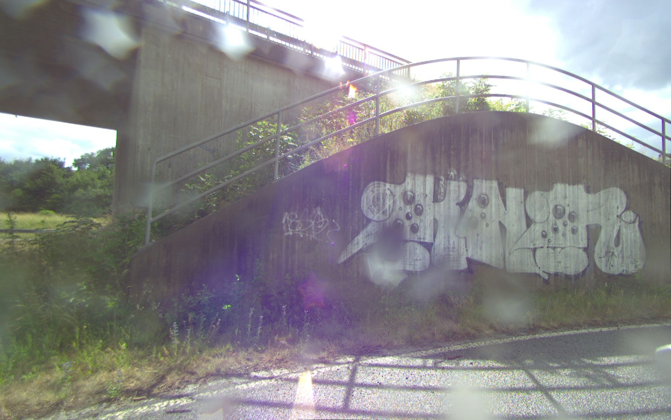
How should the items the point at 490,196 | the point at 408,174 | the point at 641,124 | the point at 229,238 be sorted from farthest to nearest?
the point at 641,124, the point at 490,196, the point at 408,174, the point at 229,238

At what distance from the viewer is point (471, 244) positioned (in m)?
7.06

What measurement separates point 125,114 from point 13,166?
6807cm

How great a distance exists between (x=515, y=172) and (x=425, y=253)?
2.75m

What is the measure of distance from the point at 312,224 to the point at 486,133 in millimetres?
4236

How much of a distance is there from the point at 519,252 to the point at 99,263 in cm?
771

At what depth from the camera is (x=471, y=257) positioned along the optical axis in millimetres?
7003

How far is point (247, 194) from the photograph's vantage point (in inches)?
216

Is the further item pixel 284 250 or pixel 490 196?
pixel 490 196

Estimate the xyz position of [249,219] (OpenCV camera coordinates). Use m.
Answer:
(-1.41, 0.11, 5.49)

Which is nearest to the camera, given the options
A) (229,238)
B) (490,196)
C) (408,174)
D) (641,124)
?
(229,238)

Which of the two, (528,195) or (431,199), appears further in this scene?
(528,195)

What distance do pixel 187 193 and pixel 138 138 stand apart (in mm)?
3900

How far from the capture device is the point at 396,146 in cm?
665

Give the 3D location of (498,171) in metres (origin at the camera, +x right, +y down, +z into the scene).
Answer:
(3.39, -0.83, 7.27)

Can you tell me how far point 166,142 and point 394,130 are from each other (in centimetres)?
599

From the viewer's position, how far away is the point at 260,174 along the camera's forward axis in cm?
654

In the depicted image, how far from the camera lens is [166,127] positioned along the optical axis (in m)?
8.87

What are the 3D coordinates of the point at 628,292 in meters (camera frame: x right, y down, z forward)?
(5.60, 1.48, 6.62)

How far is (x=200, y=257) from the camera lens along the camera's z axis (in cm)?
512

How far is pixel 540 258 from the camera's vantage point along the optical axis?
7496 millimetres

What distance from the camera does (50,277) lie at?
5189mm
